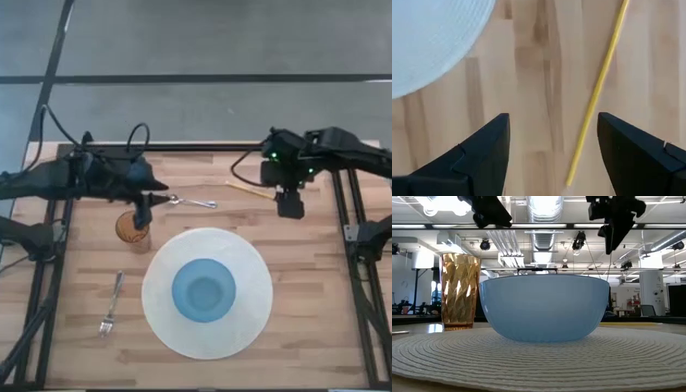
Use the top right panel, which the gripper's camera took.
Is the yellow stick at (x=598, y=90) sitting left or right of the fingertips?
It's right for the yellow stick at (x=598, y=90).
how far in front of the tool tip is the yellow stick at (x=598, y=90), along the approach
Still 19.9 centimeters.
